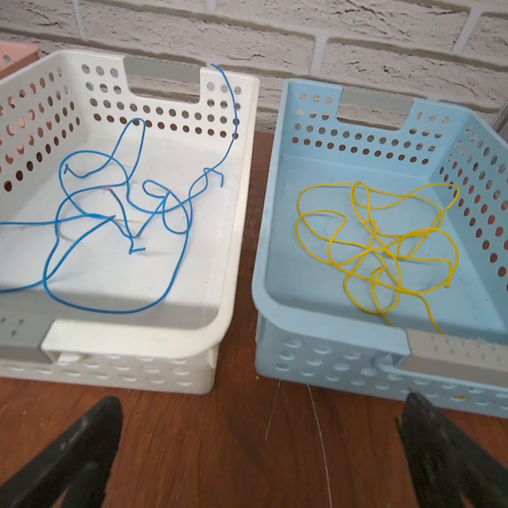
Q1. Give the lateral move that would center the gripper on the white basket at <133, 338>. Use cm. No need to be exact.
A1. 5 centimetres left.

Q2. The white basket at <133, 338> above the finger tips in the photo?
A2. Yes.

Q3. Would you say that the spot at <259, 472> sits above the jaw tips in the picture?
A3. No.

